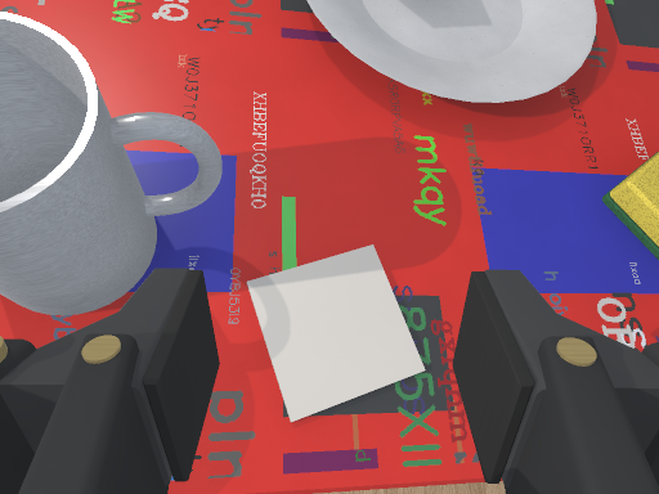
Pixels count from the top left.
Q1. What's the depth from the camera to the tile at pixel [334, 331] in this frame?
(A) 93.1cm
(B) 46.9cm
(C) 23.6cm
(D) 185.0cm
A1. C

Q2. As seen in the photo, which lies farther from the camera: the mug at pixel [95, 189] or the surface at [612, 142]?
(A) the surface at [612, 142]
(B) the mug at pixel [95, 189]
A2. A

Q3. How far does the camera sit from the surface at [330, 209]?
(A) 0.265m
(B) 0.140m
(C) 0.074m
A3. A

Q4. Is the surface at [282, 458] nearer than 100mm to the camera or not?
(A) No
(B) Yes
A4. A

